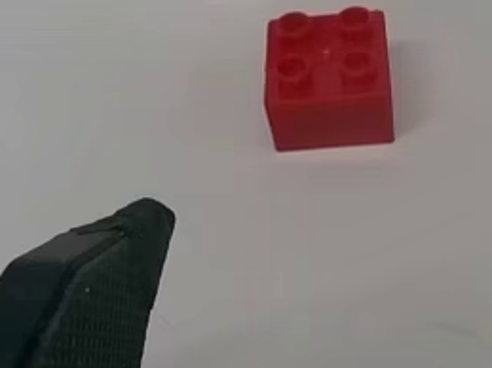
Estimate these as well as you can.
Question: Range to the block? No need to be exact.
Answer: ~18 cm.

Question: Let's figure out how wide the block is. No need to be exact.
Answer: ~3 cm.

